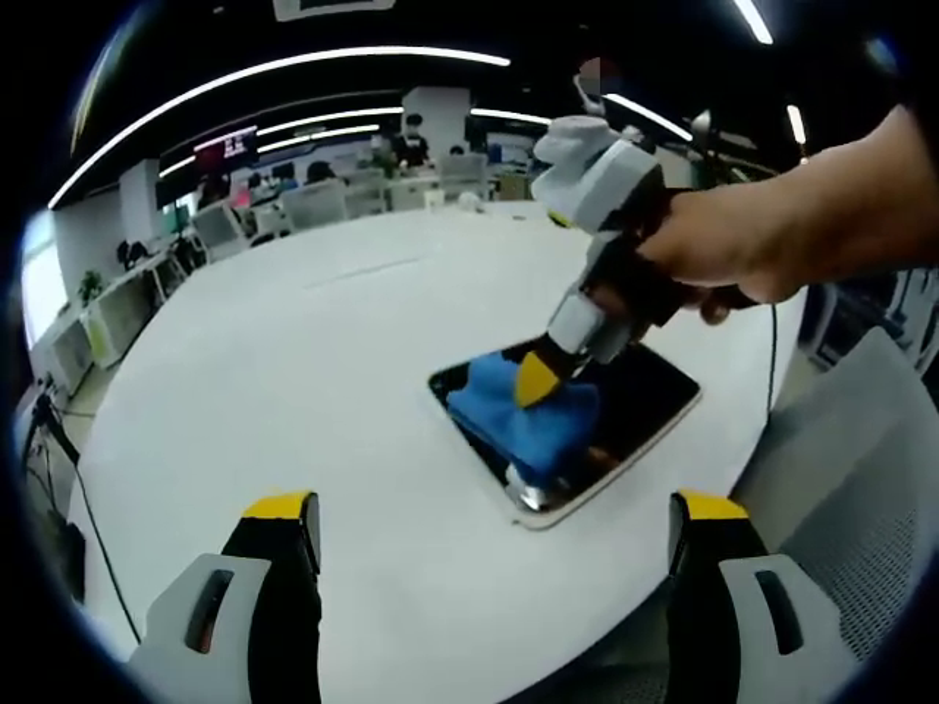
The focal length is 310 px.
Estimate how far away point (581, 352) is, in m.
0.179
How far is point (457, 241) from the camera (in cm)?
67.1
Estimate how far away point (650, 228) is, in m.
0.150
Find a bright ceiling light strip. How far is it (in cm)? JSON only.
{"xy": [669, 125], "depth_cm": 308.2}
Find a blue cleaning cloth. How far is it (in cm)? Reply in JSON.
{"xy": [539, 436], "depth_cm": 20.2}
